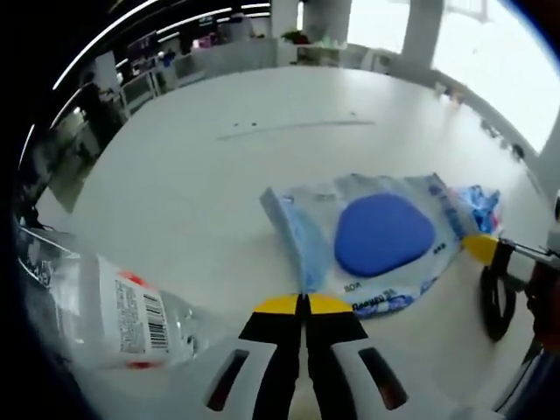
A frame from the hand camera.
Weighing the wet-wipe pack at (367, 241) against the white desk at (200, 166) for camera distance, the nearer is the wet-wipe pack.
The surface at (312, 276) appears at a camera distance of 5.2 inches.
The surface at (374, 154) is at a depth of 10.1 inches.
